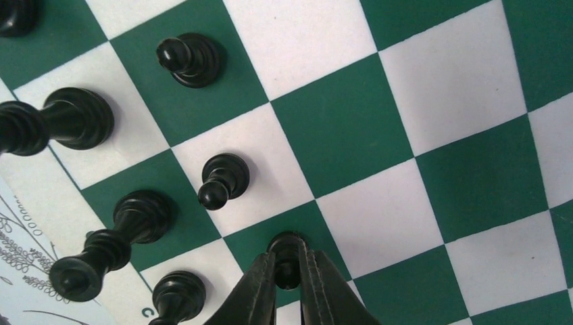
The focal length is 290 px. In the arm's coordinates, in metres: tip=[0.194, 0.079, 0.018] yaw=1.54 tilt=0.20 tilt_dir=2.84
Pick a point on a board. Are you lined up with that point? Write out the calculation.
Board: pixel (388, 105)
Going straight down, the gripper lands at: (293, 268)
Gap right in the image ~ 0.031 m
Gap up in the image ~ 0.052 m
Image right, in the arm's axes = (cos(yaw), sin(yaw)) = (cos(1.54), sin(1.54)) = (0.031, 1.000)
Image up, in the arm's axes = (-sin(yaw), cos(yaw)) = (-1.000, 0.031)
Move = gap right * image right + gap up * image up = 0.031 * (0.031, 1.000) + 0.052 * (-1.000, 0.031) = (-0.051, 0.033) m
Target = tip + move = (0.194, 0.079) + (-0.051, 0.033) = (0.143, 0.112) m
Length of the move = sqrt((-0.051)**2 + 0.033**2) = 0.061 m
Lined up (within 0.02 m)? 0.061 >= 0.02, so no
